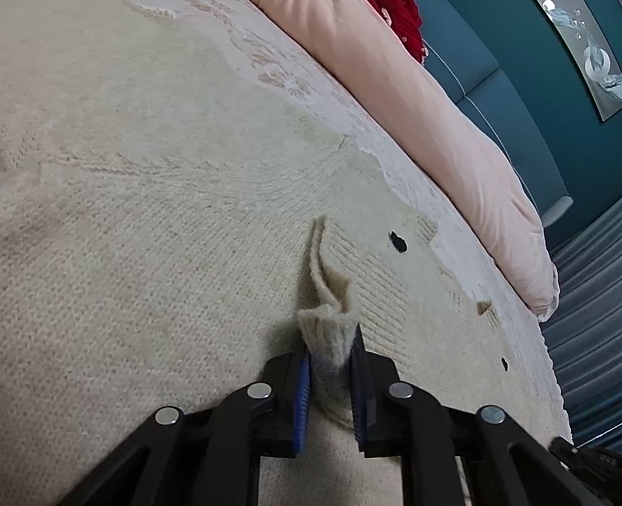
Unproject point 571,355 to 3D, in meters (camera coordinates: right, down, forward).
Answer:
(1.455, 0.582, 1.164)

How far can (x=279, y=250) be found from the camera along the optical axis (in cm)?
13.6

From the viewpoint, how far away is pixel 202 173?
125mm

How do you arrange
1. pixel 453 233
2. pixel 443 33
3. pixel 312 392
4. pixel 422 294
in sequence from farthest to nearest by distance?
pixel 443 33
pixel 453 233
pixel 422 294
pixel 312 392

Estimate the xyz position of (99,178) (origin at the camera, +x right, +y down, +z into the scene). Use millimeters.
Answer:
(-73, -25, 83)

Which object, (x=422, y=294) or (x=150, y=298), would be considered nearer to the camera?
(x=150, y=298)

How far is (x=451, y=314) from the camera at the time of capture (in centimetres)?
24.2

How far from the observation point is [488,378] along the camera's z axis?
0.240 meters

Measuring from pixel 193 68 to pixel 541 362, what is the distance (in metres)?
1.164

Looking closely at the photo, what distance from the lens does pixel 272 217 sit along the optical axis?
0.476 feet

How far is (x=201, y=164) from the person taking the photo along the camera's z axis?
0.127 m

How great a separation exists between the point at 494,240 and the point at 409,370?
32.98 inches

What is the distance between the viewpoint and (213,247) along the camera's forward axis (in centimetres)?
10.9

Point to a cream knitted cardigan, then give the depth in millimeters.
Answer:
(130, 255), 82 millimeters

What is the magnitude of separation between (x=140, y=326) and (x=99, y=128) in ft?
0.261

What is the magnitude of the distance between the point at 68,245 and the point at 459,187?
2.528 feet

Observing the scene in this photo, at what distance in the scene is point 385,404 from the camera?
72 millimetres

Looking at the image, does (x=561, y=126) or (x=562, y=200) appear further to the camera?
(x=562, y=200)
